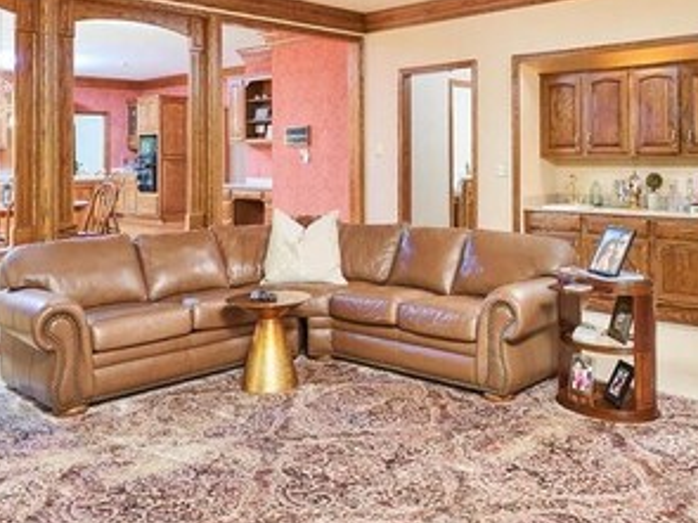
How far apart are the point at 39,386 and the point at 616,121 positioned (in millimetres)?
4899

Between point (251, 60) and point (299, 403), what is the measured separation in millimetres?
7161

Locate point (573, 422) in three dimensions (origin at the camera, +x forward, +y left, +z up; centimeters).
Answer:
(379, -112, -78)

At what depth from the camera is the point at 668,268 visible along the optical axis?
592 cm

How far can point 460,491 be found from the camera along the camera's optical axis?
122 inches

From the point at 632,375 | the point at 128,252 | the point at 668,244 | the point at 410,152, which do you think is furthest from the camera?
the point at 410,152

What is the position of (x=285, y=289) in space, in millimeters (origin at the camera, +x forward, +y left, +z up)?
(5020, 394, -164)

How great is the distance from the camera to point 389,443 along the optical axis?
362cm

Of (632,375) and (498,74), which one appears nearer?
(632,375)

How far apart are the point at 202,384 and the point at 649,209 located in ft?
13.5

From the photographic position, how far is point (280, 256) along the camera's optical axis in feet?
17.8

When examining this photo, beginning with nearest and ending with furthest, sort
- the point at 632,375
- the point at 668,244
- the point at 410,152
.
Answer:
the point at 632,375 < the point at 668,244 < the point at 410,152

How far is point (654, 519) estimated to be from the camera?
2.77 metres

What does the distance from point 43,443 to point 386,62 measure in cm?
514

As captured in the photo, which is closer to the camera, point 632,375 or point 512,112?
point 632,375

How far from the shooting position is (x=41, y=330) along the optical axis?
13.3ft

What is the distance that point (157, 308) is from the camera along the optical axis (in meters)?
4.53

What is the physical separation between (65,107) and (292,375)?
9.26 ft

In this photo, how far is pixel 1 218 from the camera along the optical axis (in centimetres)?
745

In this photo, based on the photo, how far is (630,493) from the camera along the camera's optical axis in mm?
2996

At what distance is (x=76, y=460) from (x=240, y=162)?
8954 millimetres

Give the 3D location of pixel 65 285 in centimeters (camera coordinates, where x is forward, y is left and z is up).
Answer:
(461, 161, -11)

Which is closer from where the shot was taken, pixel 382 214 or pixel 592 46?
pixel 592 46
